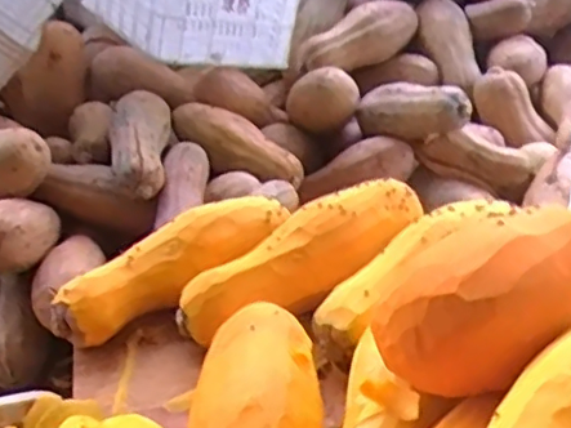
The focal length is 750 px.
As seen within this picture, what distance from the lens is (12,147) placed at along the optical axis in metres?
1.323

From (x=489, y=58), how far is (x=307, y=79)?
48.2 cm

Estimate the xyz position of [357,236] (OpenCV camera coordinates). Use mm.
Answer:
(94, 29, 974)

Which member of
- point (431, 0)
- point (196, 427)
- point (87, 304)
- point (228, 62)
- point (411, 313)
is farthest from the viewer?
point (431, 0)

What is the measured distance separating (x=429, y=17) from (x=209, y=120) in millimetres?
652

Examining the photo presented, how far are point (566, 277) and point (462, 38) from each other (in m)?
1.193

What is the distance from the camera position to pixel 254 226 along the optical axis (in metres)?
1.008

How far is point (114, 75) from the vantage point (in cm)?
155.8

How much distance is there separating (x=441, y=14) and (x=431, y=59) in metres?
0.118

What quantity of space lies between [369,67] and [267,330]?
1054 mm

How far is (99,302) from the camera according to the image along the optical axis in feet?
3.043

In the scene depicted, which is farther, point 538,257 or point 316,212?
point 316,212

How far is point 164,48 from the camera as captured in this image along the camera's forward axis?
1.494 metres

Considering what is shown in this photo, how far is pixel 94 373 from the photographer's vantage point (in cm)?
90.1

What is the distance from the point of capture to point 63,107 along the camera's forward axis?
170.9 centimetres

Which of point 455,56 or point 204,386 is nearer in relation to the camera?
point 204,386

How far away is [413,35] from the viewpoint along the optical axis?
1741 mm

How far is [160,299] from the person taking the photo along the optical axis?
0.964 meters

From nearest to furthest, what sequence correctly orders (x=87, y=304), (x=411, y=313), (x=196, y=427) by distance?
(x=411, y=313)
(x=196, y=427)
(x=87, y=304)

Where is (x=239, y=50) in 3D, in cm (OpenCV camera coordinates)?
(-9.7, -33.9, 155.5)

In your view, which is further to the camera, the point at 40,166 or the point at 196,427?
the point at 40,166

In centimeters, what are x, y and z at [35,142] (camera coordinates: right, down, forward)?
(-44.7, -12.8, 133.1)

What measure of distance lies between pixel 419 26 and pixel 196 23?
56.9 cm
